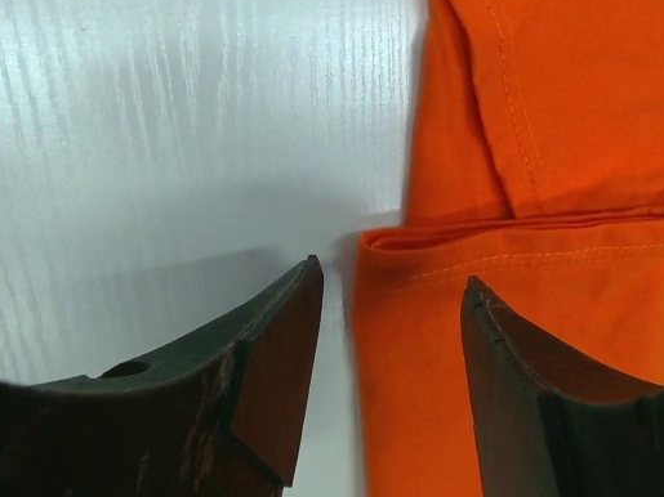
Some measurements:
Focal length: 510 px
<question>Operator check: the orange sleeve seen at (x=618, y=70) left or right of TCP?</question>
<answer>Pretty sure it's right.</answer>
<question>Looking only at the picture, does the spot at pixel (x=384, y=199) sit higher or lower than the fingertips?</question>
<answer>In the picture, the spot at pixel (x=384, y=199) appears higher than the fingertips.</answer>
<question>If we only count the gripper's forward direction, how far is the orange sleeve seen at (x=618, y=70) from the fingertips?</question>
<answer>0.087 m in the pointing direction.</answer>
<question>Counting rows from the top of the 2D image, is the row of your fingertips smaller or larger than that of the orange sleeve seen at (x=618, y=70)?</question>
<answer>The row number is larger for the fingertips.</answer>
